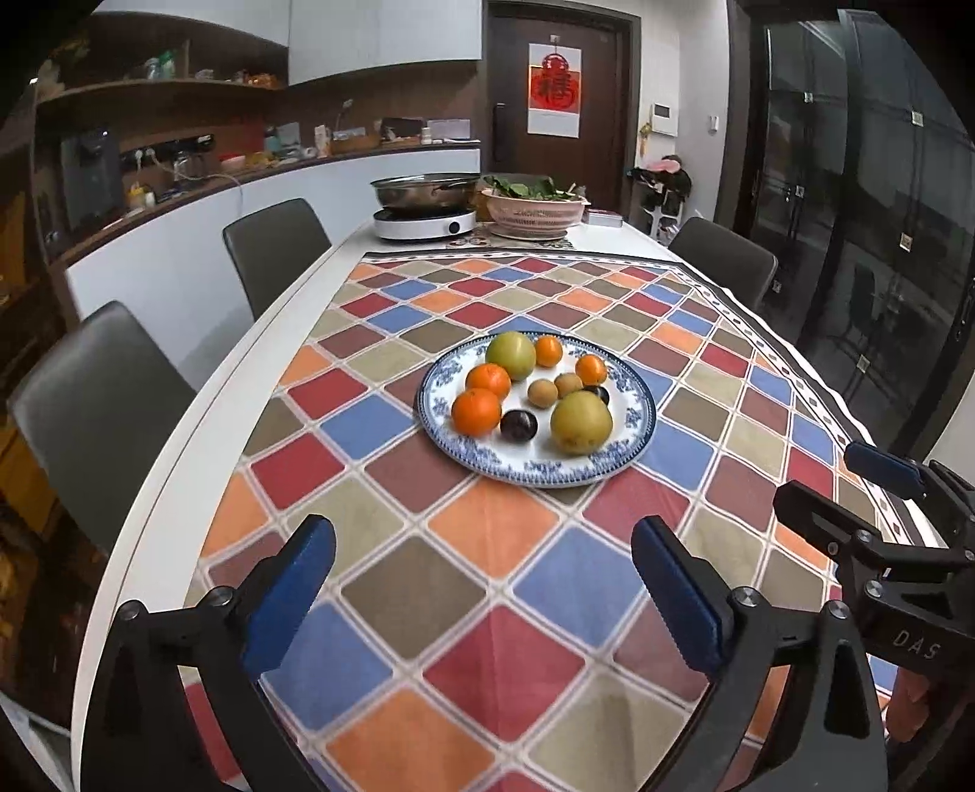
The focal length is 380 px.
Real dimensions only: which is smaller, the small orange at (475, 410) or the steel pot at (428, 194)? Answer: the small orange
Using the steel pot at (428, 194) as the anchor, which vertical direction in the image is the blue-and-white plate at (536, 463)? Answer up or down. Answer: down
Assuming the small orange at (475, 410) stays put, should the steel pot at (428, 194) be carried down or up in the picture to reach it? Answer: down
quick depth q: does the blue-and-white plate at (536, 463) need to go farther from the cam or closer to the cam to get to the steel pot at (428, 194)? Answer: farther
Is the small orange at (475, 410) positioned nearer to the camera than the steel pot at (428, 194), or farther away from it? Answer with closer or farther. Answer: closer
